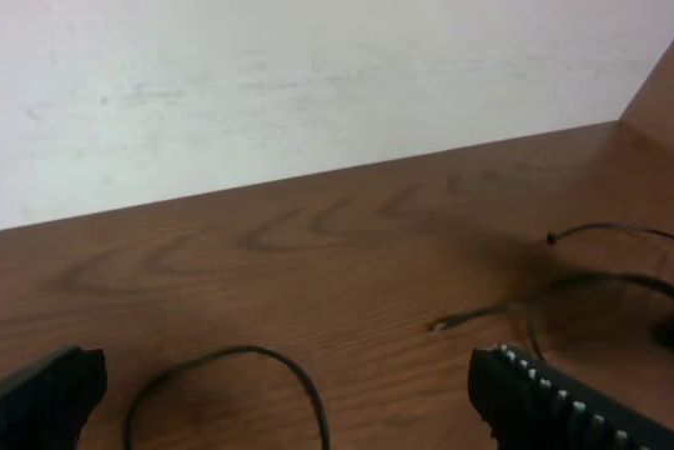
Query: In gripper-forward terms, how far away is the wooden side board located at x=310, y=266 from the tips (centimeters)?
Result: About 33.4 centimetres.
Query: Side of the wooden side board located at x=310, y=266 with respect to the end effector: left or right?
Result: Right.
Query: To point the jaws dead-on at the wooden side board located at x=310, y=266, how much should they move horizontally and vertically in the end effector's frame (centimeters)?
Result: Right: 2.3 centimetres / down: 17.9 centimetres.
